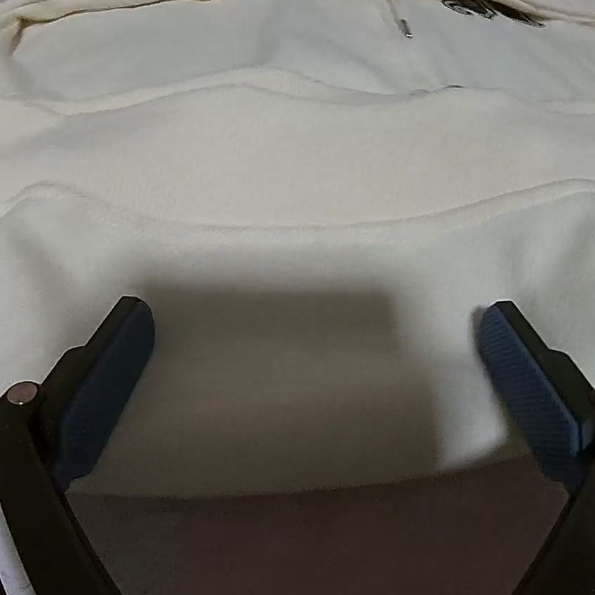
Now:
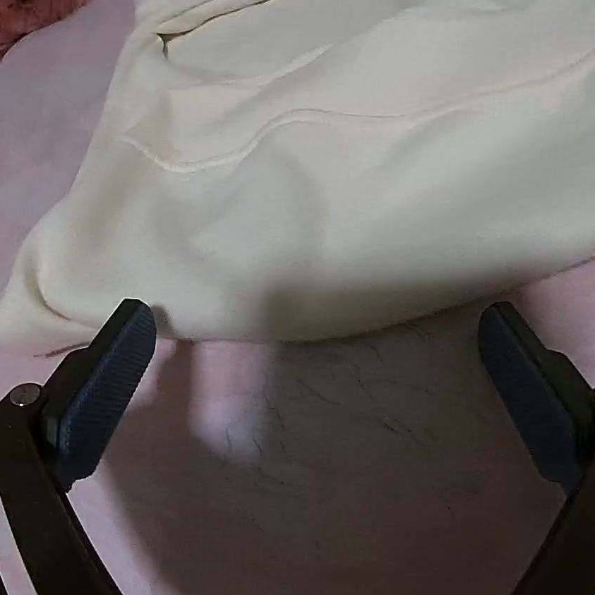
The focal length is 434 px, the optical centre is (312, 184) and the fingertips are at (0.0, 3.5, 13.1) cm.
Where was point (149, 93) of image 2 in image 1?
out of view
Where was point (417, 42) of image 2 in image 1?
[245, 118]
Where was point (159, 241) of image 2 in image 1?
out of view
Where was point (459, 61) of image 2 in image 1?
[285, 158]
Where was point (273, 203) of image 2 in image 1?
[3, 293]
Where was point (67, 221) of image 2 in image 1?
out of view
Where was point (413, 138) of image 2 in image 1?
[188, 263]
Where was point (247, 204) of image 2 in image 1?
out of view
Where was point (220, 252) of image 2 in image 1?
out of view
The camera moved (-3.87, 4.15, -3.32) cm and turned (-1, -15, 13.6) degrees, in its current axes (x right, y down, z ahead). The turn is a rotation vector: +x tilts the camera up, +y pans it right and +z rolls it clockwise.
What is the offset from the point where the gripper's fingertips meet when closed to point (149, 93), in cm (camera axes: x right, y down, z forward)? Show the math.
Same point in image 1: out of view, so can't triangulate
Estimated depth ~ 24.6 cm
Right of the camera ~ -9.9 cm
Down from the camera ~ -5.5 cm
From the fingertips = (right, down, depth) - fingertips = (-9.9, -5.5, 24.6) - (0.0, 3.5, 13.1) = (-9.9, -9.0, 11.5) cm
Between the fingers? no
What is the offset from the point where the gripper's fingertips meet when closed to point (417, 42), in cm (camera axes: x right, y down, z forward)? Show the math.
Same point in image 1: (245, 118)
Lens distortion: too large to triangulate
Estimated depth ~ 18.8 cm
Right of the camera ~ 4.8 cm
Down from the camera ~ -6.5 cm
From the fingertips = (right, down, depth) - fingertips = (4.8, -6.5, 18.8) - (0.0, 3.5, 13.1) = (4.8, -10.0, 5.7) cm
Between the fingers? no
